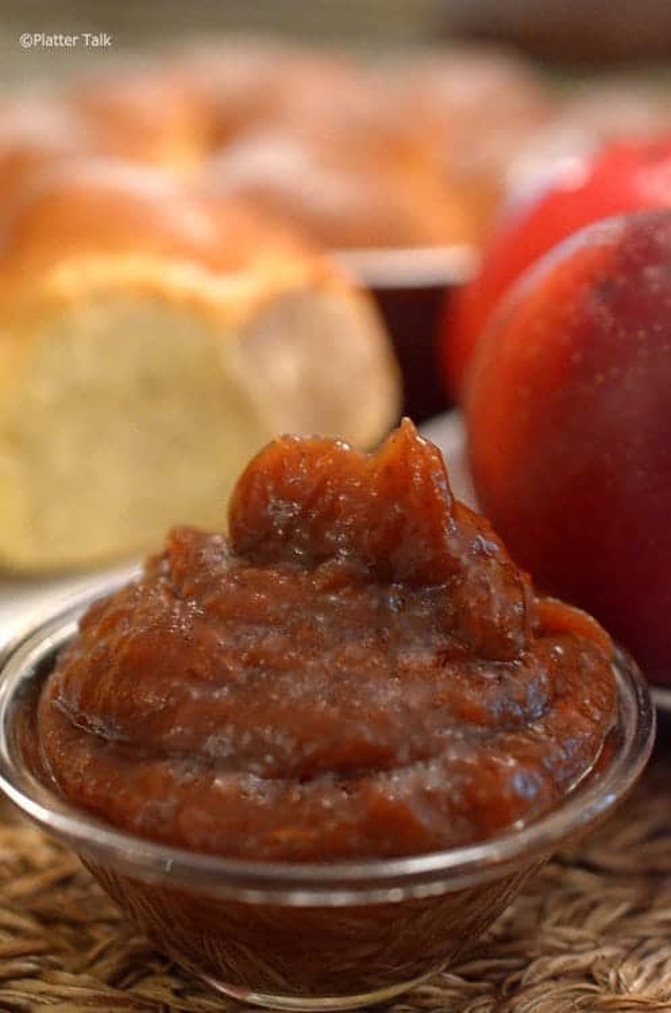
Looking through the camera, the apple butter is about 256 mm away.
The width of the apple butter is 72 mm.
